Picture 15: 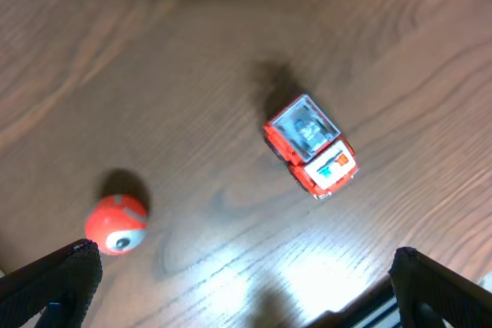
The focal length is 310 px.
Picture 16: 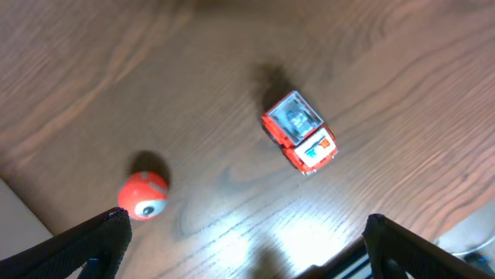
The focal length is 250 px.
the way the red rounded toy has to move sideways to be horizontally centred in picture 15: right.
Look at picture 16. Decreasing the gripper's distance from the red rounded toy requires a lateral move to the left.
